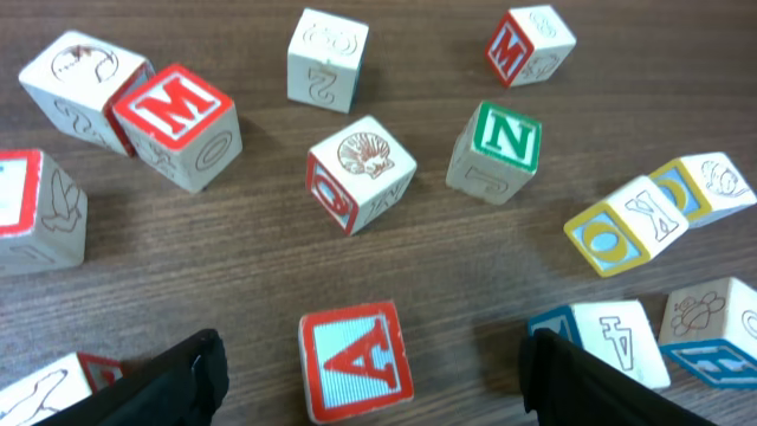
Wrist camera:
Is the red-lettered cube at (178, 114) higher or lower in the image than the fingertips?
In the image, the red-lettered cube at (178, 114) appears higher than the fingertips.
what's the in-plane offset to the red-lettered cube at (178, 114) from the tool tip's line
Shift it 2.8 inches left and 1.8 inches up.
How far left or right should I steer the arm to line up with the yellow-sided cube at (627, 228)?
Estimate: 4.0 inches right.
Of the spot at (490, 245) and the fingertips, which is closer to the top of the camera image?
The spot at (490, 245) is closer to the top edge than the fingertips.
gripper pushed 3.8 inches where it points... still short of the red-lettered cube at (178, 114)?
no
